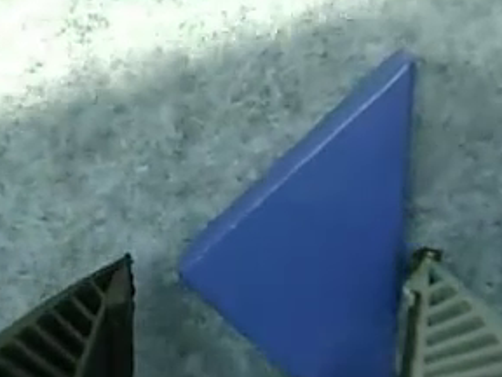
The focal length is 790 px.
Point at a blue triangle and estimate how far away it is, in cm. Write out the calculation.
Pixel: (302, 262)
Endpoints: (194, 240), (404, 252)
Size in pixels = √((404 - 194)² + (252 - 240)²) = 210 px
Real size ≈ 3.2 cm
Distance from the camera = focal length × real size / size in pixels = 790 × 3.2 / 210 = 12.0 cm
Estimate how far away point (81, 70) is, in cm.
12.2
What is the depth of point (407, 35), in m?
0.117
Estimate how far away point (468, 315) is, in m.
0.104
